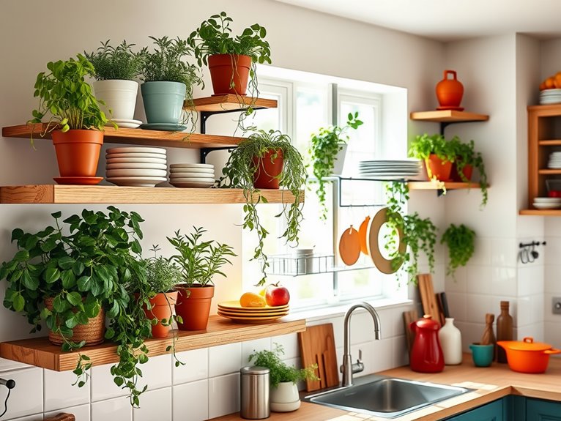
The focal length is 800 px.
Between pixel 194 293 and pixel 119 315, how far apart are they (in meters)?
0.38

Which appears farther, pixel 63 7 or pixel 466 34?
pixel 466 34

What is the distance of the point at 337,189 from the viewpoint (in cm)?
381

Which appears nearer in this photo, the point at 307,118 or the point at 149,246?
the point at 149,246

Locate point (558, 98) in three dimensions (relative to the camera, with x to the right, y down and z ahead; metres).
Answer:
(1.41, -0.57, 4.09)

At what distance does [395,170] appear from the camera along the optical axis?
3799 mm

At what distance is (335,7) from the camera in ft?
11.6

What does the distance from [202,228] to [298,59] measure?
908 mm

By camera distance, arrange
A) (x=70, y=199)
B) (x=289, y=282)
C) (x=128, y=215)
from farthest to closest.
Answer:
(x=289, y=282)
(x=128, y=215)
(x=70, y=199)

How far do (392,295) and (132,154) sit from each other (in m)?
2.08

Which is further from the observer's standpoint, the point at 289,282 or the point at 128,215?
the point at 289,282

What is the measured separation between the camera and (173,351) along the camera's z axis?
254 cm

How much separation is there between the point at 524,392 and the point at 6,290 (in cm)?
227

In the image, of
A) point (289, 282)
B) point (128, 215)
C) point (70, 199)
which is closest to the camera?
point (70, 199)

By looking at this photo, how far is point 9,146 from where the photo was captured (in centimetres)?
251

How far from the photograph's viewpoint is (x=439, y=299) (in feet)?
14.0

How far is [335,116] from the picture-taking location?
152 inches

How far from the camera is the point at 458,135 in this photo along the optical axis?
14.2 feet

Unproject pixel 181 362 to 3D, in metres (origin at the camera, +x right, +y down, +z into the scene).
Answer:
(-0.37, 0.56, 3.00)

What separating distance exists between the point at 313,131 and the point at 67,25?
1370 mm

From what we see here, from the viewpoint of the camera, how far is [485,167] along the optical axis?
422cm

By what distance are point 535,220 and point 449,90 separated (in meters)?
0.84

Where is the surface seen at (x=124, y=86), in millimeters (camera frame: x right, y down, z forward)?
(-487, -389, 2514)
